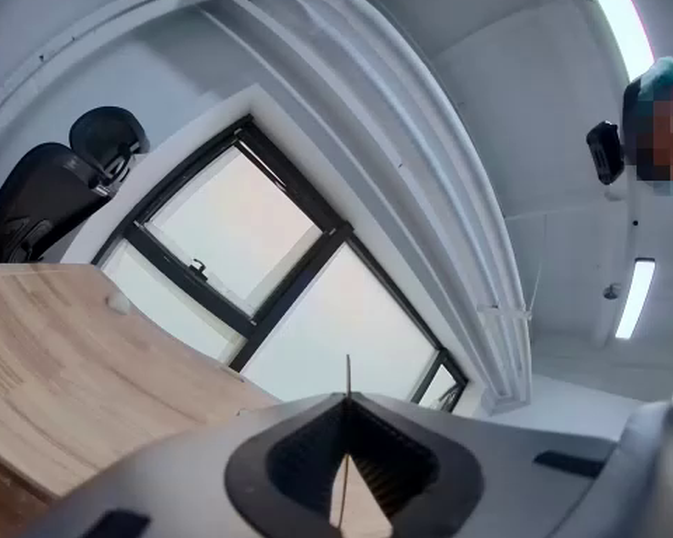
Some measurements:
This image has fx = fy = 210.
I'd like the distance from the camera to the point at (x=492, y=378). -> 2.20 m
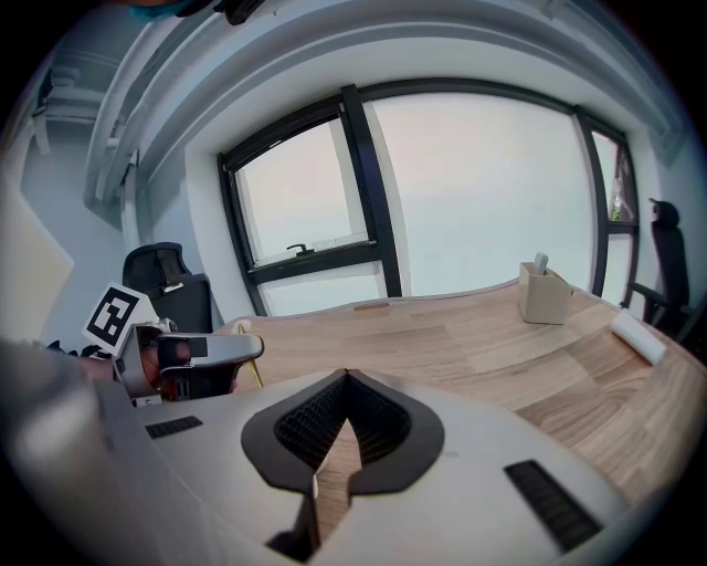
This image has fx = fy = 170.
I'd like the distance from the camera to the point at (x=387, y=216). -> 0.71 m
